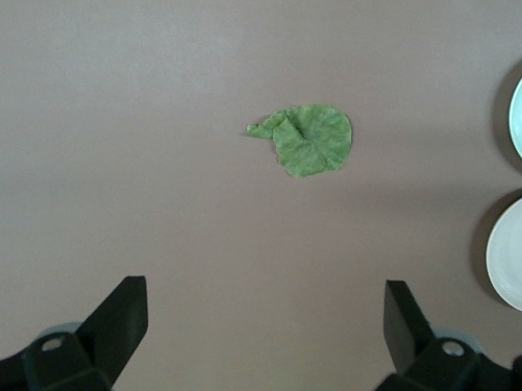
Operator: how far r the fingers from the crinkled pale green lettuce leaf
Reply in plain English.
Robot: The separation between the fingertips and the crinkled pale green lettuce leaf measures 0.431 metres.
